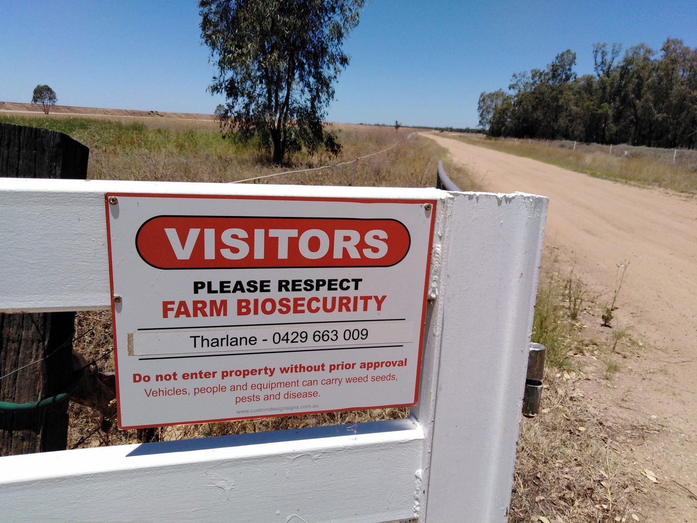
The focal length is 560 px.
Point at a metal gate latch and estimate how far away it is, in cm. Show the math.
Position in the image: (534, 380)
Edges: (529, 417), (538, 343)
Apparent size = √((538 - 529)² + (417 - 343)²) = 75 px
Physical size ≈ 15.1 cm
Depth = focal length · physical size / apparent size = 560 · 15.1 / 75 = 112.7 cm
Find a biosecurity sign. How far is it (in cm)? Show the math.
Position in the image: (264, 305)
Edges: (113, 314), (426, 291)
Apparent size = √((426 - 113)² + (314 - 291)²) = 314 px
Physical size ≈ 53.8 cm
Depth = focal length · physical size / apparent size = 560 · 53.8 / 314 = 95.9 cm
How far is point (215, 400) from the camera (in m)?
0.98
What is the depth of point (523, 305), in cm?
106.1
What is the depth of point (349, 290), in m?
1.00
